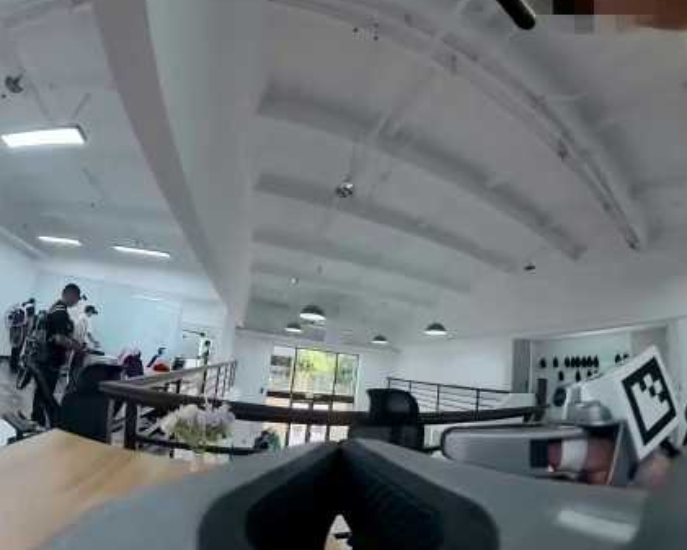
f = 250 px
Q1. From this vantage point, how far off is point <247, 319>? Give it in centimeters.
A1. 642.3 centimeters

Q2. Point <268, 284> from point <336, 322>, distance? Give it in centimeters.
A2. 213.4 centimeters

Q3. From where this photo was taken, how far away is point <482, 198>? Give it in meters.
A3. 3.114 meters

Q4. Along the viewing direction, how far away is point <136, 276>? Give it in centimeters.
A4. 461.6 centimeters

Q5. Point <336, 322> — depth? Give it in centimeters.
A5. 659.1 centimeters

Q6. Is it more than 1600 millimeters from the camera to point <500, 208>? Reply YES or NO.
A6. YES

